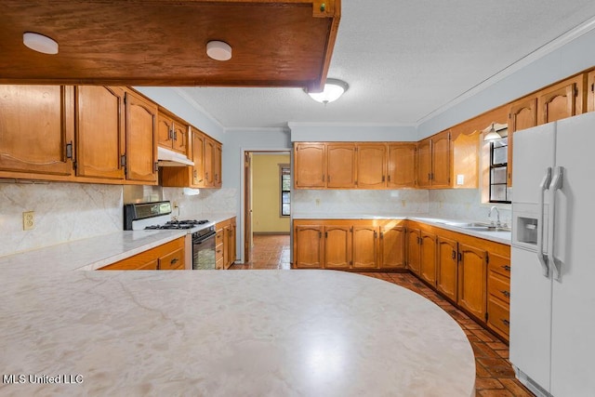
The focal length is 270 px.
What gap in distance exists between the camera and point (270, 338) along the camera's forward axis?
1.93 ft

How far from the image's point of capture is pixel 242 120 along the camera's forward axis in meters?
4.14

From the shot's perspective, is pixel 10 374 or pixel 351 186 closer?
pixel 10 374

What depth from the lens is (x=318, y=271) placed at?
113 centimetres

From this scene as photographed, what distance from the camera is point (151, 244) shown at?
6.26 ft

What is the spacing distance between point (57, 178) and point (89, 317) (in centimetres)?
124

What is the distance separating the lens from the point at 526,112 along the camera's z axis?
7.48 ft

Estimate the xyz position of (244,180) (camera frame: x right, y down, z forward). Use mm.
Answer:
(-916, -308, 4703)

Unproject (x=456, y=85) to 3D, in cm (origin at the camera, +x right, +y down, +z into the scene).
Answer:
(165, -117, 279)

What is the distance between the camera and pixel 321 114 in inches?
152

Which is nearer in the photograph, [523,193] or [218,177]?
[523,193]

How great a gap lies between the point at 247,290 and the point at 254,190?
724 centimetres

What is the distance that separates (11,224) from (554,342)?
10.3 feet

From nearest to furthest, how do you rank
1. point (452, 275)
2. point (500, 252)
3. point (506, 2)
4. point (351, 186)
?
point (506, 2) < point (500, 252) < point (452, 275) < point (351, 186)

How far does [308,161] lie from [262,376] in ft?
13.1

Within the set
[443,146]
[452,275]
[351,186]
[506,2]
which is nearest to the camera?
[506,2]

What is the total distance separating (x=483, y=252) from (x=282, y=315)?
242cm

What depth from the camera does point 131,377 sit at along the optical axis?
455 millimetres

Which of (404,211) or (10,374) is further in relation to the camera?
(404,211)

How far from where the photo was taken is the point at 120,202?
2486 millimetres

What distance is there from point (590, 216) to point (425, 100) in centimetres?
233

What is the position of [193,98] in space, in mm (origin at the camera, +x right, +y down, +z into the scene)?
(-1226, -1188, 3191)

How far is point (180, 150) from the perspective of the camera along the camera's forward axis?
320 centimetres
